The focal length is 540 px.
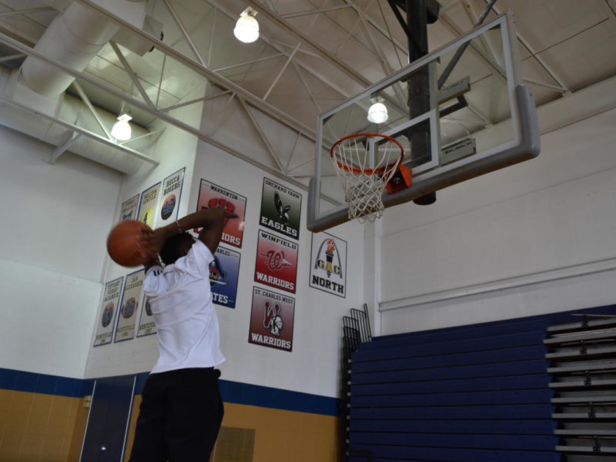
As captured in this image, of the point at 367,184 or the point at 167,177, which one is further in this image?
the point at 167,177

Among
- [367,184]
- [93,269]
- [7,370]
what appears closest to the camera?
[367,184]

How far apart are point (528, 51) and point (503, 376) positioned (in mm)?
4269

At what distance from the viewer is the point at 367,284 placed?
9094 mm

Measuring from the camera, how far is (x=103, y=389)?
7.12m

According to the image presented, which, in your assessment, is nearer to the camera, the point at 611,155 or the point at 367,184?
the point at 367,184

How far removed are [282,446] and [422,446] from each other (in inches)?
71.6

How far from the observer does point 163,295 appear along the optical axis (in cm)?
232

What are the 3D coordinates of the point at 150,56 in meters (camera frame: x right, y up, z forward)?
(-2.19, 2.43, 7.49)

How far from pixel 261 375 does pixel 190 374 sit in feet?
17.2

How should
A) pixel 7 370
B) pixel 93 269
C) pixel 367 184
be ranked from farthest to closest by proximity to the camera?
pixel 93 269 → pixel 7 370 → pixel 367 184

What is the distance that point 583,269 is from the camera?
673cm

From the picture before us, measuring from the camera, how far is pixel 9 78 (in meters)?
7.35

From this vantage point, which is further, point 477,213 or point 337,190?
point 477,213

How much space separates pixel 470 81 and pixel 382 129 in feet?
2.79

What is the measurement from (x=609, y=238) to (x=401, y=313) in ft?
10.3

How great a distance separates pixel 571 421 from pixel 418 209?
3.95 m

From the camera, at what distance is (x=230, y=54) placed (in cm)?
759

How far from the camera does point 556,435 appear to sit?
19.3 ft

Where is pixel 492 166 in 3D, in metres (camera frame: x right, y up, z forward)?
(1.31, 0.45, 3.83)

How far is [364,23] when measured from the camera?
6.41 meters

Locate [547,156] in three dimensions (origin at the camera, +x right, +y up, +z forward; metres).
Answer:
(3.36, 1.04, 7.60)

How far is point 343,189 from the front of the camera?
16.0ft
